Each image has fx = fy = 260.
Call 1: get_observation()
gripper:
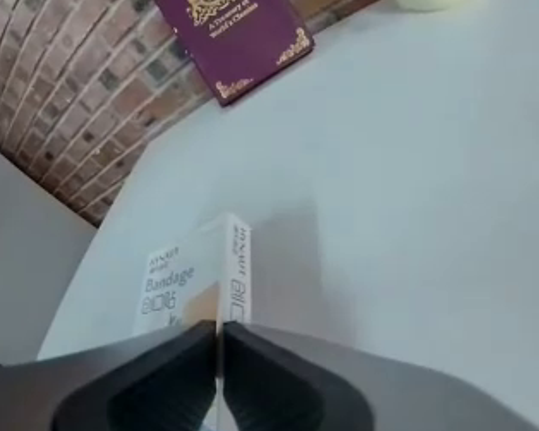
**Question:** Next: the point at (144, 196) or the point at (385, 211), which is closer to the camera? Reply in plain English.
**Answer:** Comparing the point at (144, 196) and the point at (385, 211), the smaller distance from the camera belongs to the point at (385, 211).

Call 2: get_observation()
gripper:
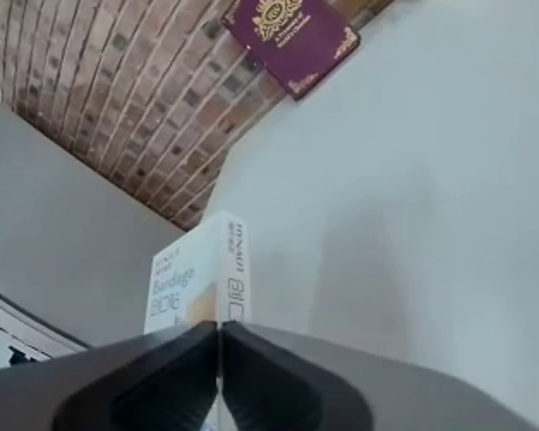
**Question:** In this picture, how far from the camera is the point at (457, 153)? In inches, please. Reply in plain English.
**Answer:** The depth of the point at (457, 153) is 6.8 inches.

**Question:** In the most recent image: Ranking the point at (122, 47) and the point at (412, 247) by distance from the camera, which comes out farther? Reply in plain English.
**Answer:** Ranking the point at (122, 47) and the point at (412, 247) by depth, the farther comes out as the point at (122, 47).

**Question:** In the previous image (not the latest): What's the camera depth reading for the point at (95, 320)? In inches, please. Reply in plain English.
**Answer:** The point at (95, 320) appears at a camera distance of 9.2 inches.

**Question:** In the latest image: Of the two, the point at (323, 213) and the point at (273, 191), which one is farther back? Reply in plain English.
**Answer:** Looking at the point at (323, 213) and the point at (273, 191), the one further back is the point at (273, 191).

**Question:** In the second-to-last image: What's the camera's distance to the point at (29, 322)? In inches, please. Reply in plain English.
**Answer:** Measured from the camera, the point at (29, 322) is 18.4 inches away.

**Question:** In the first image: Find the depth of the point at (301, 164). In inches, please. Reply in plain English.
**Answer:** The distance from the camera to the point at (301, 164) is 8.3 inches.

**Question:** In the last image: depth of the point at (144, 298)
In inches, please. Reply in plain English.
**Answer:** The point at (144, 298) is at a depth of 27.9 inches.

